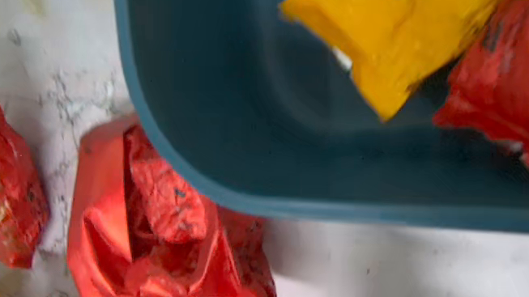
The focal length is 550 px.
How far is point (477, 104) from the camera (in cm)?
16.2
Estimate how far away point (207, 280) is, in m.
0.20
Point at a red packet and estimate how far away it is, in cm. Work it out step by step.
Location: (168, 258)
Edges: (70, 223), (263, 232)
Size in pixels = √((263 - 70)² + (232 - 223)²) = 193 px
Physical size ≈ 7.9 cm
Depth = focal length · physical size / size in pixels = 550 · 7.9 / 193 = 22.5 cm
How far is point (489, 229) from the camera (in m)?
0.13
